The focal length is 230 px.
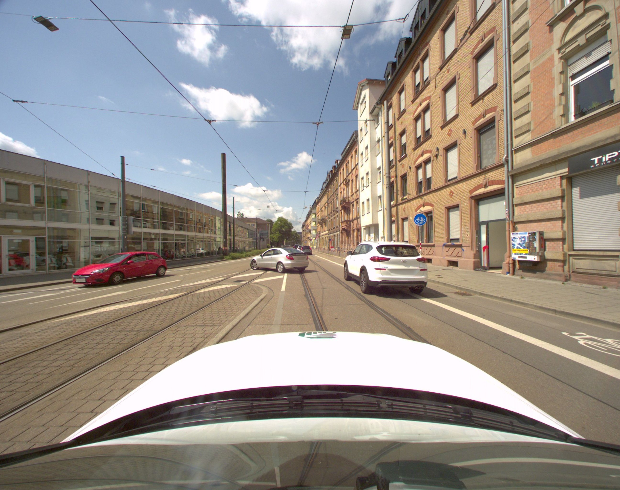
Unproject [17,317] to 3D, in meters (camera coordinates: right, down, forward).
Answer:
(-7.03, 1.73, 5.49)

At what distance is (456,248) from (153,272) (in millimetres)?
16311

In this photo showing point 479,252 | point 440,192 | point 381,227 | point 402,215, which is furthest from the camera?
point 381,227

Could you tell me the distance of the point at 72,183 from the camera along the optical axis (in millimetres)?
15989

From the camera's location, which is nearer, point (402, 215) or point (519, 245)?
point (519, 245)

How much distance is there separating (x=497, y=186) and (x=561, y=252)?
351 cm

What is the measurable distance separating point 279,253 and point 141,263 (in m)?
7.07

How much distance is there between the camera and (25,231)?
48.2ft

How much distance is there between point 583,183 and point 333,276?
9.10 metres

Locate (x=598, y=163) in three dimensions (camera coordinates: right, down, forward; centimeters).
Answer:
(781, -216, 637)

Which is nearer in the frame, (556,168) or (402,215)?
(556,168)

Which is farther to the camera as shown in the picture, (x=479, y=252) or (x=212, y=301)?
(x=479, y=252)

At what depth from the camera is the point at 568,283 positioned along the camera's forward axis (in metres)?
7.09

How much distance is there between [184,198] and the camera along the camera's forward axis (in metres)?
26.6

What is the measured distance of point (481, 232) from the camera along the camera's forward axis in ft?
36.1

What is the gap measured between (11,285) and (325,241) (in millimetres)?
51870

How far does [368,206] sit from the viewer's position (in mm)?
24686

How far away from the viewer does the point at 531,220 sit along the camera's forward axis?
27.6 ft

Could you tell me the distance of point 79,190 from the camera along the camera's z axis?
16909 millimetres

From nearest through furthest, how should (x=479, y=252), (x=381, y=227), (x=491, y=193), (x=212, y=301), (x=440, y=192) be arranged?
(x=212, y=301) → (x=491, y=193) → (x=479, y=252) → (x=440, y=192) → (x=381, y=227)

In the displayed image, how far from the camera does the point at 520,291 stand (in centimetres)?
666

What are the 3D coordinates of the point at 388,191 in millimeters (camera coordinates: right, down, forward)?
(5969, -4150, 18608)

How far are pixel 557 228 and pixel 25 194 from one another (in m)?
30.2
